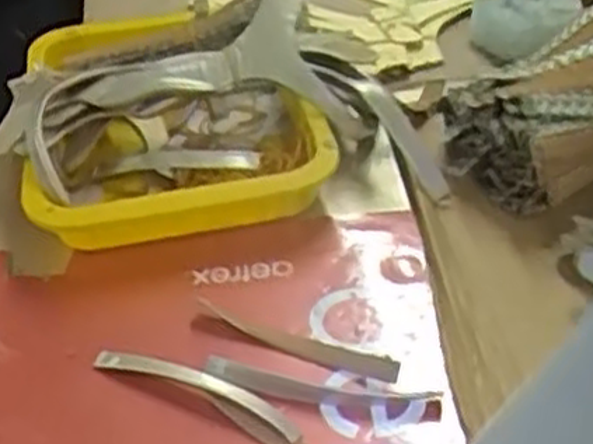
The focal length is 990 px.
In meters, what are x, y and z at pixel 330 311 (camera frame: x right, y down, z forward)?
(0.019, 0.051, 0.560)

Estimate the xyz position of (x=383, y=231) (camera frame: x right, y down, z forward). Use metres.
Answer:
(0.054, 0.006, 0.623)

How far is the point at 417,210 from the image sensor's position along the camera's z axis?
2.102ft

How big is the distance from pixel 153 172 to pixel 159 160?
1.1 centimetres

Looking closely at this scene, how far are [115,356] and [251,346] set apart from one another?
0.075 meters

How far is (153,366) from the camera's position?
1.748 ft

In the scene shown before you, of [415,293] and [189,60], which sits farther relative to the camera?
[189,60]

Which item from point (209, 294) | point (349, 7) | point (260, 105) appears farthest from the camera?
point (349, 7)

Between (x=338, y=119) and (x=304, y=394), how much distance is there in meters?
0.217

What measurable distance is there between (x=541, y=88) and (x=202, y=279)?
0.233m

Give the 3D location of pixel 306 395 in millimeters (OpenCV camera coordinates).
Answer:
(5, 90, 512)

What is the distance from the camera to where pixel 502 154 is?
613mm

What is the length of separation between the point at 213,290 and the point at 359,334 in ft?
0.303

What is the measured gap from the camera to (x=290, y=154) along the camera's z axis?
2.138 feet

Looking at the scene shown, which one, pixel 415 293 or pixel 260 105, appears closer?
pixel 415 293

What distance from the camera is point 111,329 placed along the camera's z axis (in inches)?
22.13

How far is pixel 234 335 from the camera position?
0.549 meters

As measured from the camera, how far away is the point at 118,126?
73.3cm

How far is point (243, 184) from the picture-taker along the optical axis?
1.943ft

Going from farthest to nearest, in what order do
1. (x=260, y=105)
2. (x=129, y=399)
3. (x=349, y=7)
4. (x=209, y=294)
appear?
(x=349, y=7), (x=260, y=105), (x=209, y=294), (x=129, y=399)

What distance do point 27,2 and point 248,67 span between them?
48.7 centimetres

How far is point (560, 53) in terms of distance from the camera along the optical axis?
25.18 inches

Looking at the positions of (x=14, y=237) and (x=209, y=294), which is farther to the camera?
(x=14, y=237)
